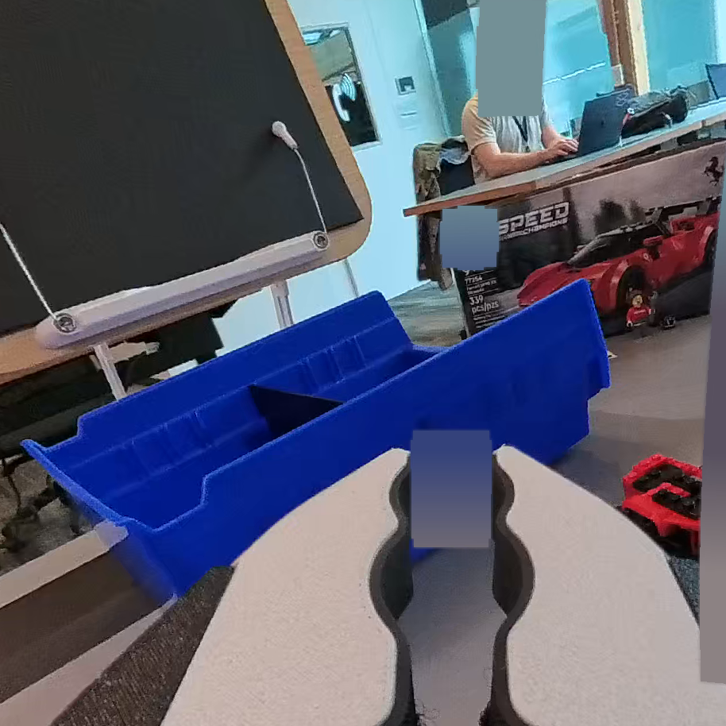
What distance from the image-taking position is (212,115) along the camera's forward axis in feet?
1.73

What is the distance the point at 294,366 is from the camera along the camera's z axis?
503mm

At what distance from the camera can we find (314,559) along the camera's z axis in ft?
0.31

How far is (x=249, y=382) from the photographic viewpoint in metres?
0.48

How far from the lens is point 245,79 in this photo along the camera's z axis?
1.794 feet

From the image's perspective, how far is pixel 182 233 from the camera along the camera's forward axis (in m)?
0.49

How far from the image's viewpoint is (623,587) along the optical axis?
0.08 metres

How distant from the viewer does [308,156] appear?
0.56 metres

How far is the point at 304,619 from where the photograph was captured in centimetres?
8.2
